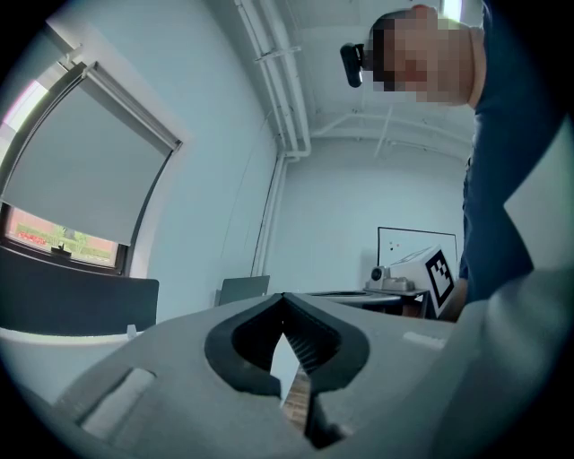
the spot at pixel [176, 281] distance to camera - 57.4 centimeters.
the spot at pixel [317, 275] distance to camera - 154.8 centimeters.
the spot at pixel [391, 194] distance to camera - 164.9 centimeters.
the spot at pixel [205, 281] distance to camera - 78.4 centimeters.
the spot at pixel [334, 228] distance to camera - 167.6 centimeters.
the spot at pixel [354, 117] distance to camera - 167.0 centimeters.
